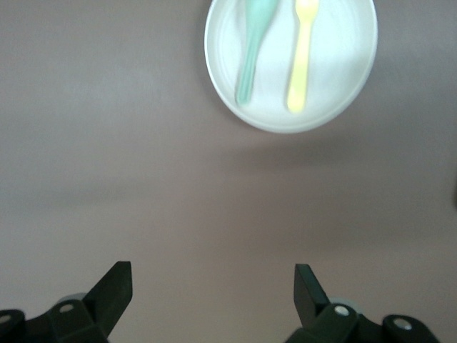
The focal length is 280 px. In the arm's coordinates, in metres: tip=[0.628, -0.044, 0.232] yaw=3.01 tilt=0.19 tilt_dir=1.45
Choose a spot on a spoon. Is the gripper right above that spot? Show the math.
Spoon: pixel (260, 11)
Going straight down, the gripper lands at: (222, 173)
Error right in the image ≈ 0.050 m
Error up in the image ≈ 0.199 m
Image right, in the arm's axes = (cos(yaw), sin(yaw)) = (cos(3.01), sin(3.01)) = (-0.991, 0.131)
Image up, in the arm's axes = (-sin(yaw), cos(yaw)) = (-0.131, -0.991)
Move = error right × image right + error up × image up = 0.050 × (-0.991, 0.131) + 0.199 × (-0.131, -0.991) = (-0.076, -0.191) m
Target = tip + move = (0.628, -0.044) + (-0.076, -0.191) = (0.552, -0.235) m
Distance to move = √((-0.076)² + (-0.191)²) = 0.206 m
Lined up (within 0.02 m)? 0.206 ≥ 0.02, so no
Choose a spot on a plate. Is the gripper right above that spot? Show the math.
Plate: pixel (343, 43)
Going straight down, the gripper lands at: (222, 173)
Error right in the image ≈ 0.154 m
Error up in the image ≈ 0.165 m
Image right, in the arm's axes = (cos(yaw), sin(yaw)) = (cos(3.01), sin(3.01)) = (-0.991, 0.131)
Image up, in the arm's axes = (-sin(yaw), cos(yaw)) = (-0.131, -0.991)
Move = error right × image right + error up × image up = 0.154 × (-0.991, 0.131) + 0.165 × (-0.131, -0.991) = (-0.174, -0.143) m
Target = tip + move = (0.628, -0.044) + (-0.174, -0.143) = (0.454, -0.187) m
Distance to move = √((-0.174)² + (-0.143)²) = 0.225 m
Lined up (within 0.02 m)? 0.225 ≥ 0.02, so no
